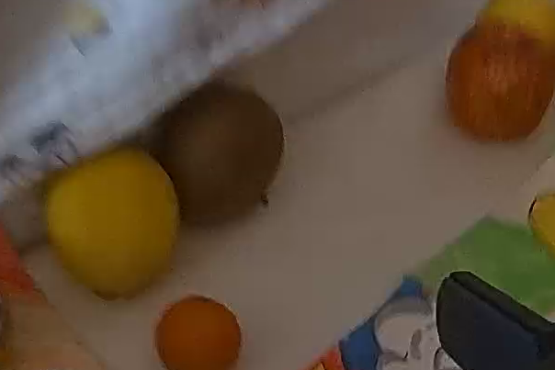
Q1. Were the brown kiwi @ <223, 153> swapped with the red-orange apple @ <499, 83>, would the brown kiwi @ <223, 153> move toward the left side of the frame?
A: yes B: no
A1. B

Q2. Measuring sideways from the red-orange apple @ <499, 83>, which edge of the frame, left or right, could a ruler reach in the shortest distance?
A: right B: left
A2. A

Q3. Sorting the image centre and the lemon @ <111, 220> by x descending, which comes first, the object or the centre?
A: the object B: the centre
A3. B

Q4. Someone meant to say 'the right one' of the brown kiwi @ <223, 153> and the lemon @ <111, 220>, as the camera sees them, but said 'the left one' by mistake. Which did they intend, the lemon @ <111, 220> or the brown kiwi @ <223, 153>?
A: the lemon B: the brown kiwi
A4. B

